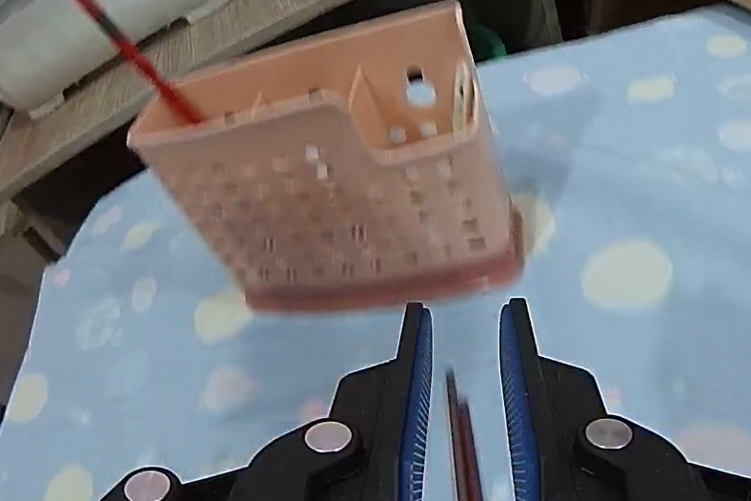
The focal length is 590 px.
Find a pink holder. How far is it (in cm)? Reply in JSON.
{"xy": [341, 178], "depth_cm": 28.5}
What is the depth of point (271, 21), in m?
0.59
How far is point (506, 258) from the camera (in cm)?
33.1
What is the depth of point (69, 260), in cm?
47.3
